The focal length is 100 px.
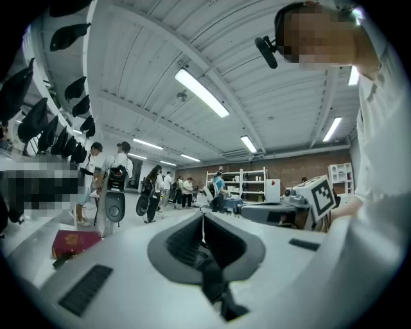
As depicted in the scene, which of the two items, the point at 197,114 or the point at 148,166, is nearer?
the point at 197,114

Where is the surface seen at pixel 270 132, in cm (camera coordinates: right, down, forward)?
(210.9, -102.4, 271.5)

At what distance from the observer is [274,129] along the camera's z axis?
2511 mm

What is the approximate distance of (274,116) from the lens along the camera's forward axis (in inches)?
80.17

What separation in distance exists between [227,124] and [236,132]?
1.830 feet

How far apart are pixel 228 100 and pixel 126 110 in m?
2.726

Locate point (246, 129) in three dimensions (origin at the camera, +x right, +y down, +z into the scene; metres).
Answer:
(1.299, -1.074, 2.818)

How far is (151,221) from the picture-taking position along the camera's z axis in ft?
6.293

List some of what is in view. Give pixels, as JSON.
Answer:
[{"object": "red pouch", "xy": [74, 243]}, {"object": "black strap", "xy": [212, 283]}]

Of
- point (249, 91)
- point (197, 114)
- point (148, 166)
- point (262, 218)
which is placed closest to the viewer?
point (262, 218)

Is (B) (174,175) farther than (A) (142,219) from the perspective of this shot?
Yes

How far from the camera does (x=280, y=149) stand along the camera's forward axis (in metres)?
3.671

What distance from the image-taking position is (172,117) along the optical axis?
2.536 m

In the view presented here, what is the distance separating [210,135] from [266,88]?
225.2 cm

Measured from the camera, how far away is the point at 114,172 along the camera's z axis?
1106 mm

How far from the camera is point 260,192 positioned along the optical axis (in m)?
3.355

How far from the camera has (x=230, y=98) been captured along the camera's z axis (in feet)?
5.100

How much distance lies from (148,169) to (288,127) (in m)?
6.497
